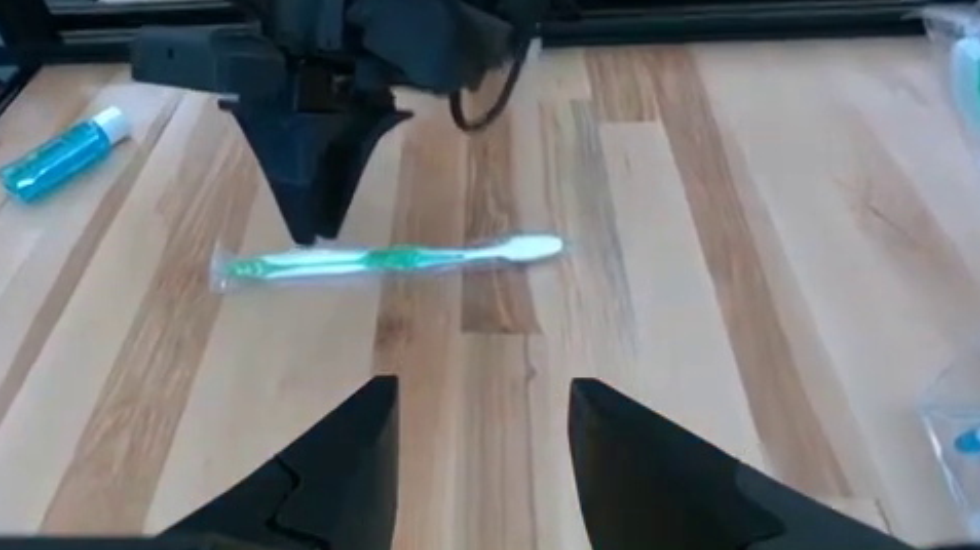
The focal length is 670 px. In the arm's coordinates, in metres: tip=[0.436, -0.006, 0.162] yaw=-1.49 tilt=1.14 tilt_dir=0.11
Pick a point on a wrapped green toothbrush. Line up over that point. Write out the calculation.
Wrapped green toothbrush: at (379, 261)
Where the gripper would land: below the image
Error right in the image ≈ -0.047 m
Error up in the image ≈ 0.212 m
Image right, in the arm's axes = (cos(yaw), sin(yaw)) = (cos(-1.49), sin(-1.49)) = (0.081, -0.997)
Image up, in the arm's axes = (-sin(yaw), cos(yaw)) = (0.997, 0.081)
Move = error right × image right + error up × image up = -0.047 × (0.081, -0.997) + 0.212 × (0.997, 0.081) = (0.208, 0.064) m
Target = tip + move = (0.436, -0.006) + (0.208, 0.064) = (0.644, 0.058) m
Distance to move = √(0.208² + 0.064²) = 0.218 m
Lined up before moving (within 0.02 m)? 0.218 ≥ 0.02, so no
